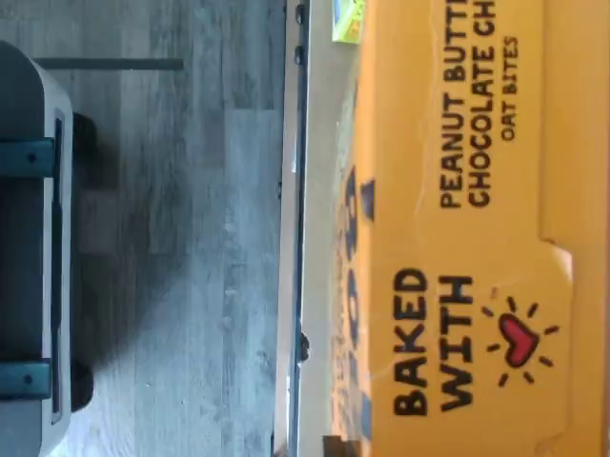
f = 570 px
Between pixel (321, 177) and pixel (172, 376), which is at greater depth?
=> pixel (172, 376)
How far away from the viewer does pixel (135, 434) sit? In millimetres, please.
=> 954
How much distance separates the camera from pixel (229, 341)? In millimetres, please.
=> 971
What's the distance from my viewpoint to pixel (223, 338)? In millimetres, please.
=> 970
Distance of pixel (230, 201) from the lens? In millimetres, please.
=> 980
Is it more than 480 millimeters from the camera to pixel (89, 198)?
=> yes
